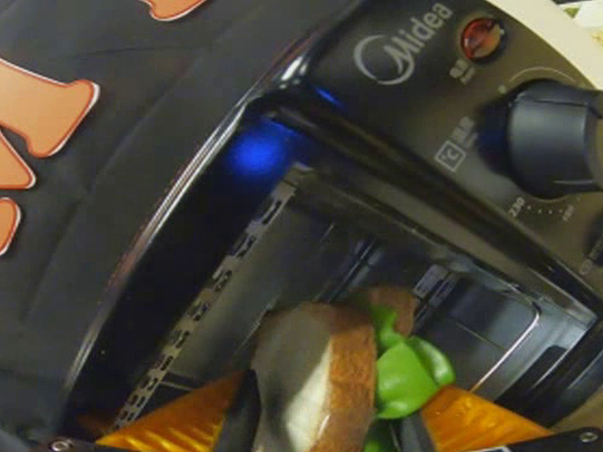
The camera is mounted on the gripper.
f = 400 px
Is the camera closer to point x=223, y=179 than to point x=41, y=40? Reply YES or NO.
YES
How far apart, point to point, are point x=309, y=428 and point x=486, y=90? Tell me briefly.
Roughly 4.5 inches.
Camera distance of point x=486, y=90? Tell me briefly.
The camera is 3.4 inches from point x=486, y=90.
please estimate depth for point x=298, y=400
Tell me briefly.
Close to 4.4 inches.
